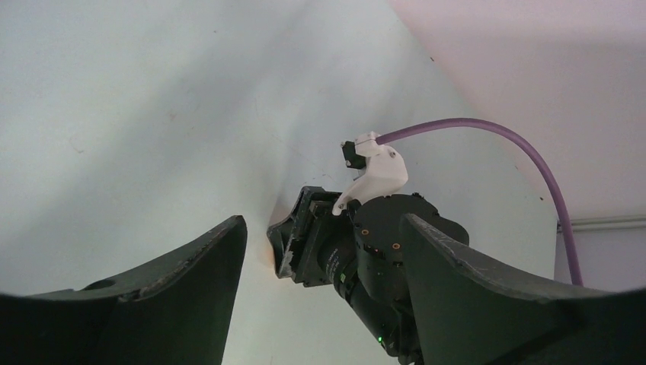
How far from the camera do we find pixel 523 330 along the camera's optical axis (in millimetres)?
57

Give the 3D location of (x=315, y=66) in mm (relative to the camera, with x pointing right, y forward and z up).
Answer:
(-14, 491, 175)

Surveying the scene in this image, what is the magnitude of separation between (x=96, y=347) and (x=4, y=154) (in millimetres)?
314

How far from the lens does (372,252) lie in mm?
204

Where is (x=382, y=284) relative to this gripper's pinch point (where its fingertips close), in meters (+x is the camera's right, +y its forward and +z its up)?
(0.038, 0.061, -0.046)

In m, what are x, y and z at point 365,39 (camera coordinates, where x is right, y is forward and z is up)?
(0.070, 0.574, 0.253)

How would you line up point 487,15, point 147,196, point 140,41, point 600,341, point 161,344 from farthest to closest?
point 487,15, point 140,41, point 147,196, point 161,344, point 600,341

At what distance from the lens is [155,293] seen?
0.07 meters

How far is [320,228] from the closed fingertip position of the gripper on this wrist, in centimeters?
14.7

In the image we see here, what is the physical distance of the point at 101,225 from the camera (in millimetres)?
300

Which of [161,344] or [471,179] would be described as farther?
[471,179]

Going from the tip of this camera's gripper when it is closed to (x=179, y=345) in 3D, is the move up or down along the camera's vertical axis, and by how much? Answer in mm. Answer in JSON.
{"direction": "down", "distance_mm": 23}

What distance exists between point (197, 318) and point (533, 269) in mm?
912

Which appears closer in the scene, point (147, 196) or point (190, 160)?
point (147, 196)

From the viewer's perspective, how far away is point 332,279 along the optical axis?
0.28m

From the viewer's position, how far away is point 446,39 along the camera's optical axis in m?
0.66

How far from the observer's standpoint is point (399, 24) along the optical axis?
2.118 feet

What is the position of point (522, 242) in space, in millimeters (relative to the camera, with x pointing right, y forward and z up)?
(476, 786, -143)

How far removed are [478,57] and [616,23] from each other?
0.21 metres

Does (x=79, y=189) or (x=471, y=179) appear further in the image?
(x=471, y=179)

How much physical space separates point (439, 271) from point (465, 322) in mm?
20

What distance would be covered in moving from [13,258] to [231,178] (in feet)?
0.65

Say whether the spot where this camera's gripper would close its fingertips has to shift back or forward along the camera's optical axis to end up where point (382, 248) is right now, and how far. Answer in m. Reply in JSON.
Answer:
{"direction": "forward", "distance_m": 0.054}

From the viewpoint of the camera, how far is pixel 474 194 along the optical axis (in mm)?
694

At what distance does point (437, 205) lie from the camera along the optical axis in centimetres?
61.0

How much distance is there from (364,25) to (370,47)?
0.04 m

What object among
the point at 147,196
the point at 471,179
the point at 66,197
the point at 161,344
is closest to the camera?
the point at 161,344
